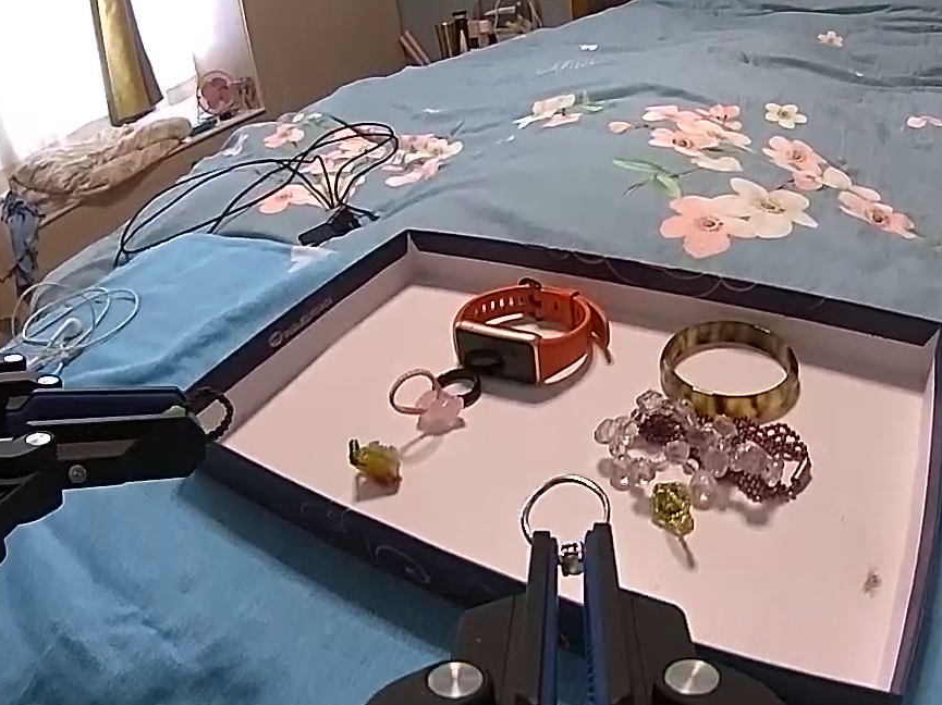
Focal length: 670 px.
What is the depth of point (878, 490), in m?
0.234
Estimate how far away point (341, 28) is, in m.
2.418
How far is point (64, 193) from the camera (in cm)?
163.5
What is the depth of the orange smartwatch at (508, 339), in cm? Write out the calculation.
Real size ≈ 7.2 cm
Endpoints: (455, 354), (603, 314)
Apparent size = √((603 - 455)² + (354 - 314)²) = 153 px
Distance = focal length · real size / apparent size = 670 · 7.2 / 153 = 31.5 cm
